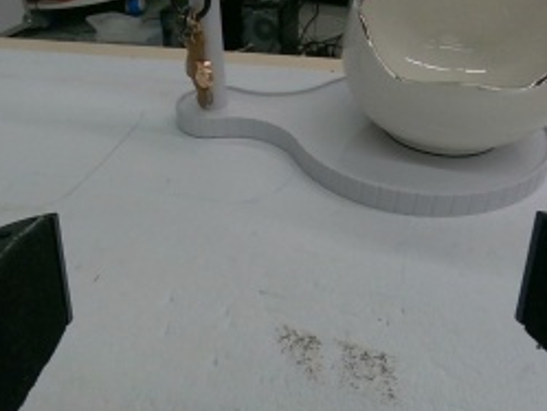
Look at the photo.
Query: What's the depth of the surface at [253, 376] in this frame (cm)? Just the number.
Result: 19.4
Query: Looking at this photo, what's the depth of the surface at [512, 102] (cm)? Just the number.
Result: 24.5
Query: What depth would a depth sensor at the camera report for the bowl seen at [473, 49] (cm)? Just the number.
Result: 32.4
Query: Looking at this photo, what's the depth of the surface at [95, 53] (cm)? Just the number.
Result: 48.6
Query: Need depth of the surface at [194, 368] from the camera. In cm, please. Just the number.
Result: 19.8
